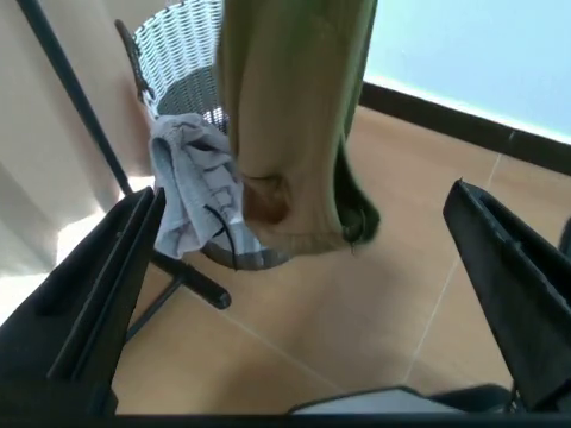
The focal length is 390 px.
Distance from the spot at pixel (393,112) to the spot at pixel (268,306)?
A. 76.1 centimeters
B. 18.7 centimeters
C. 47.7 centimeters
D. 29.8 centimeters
A
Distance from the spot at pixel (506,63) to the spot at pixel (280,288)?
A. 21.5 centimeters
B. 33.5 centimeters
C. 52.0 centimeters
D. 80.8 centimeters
D
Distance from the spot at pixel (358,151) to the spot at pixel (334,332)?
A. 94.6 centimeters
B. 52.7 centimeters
B
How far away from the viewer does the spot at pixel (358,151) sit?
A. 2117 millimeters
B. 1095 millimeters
B
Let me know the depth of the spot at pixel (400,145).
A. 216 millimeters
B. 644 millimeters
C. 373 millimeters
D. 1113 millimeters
D
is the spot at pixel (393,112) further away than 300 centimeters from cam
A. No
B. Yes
A
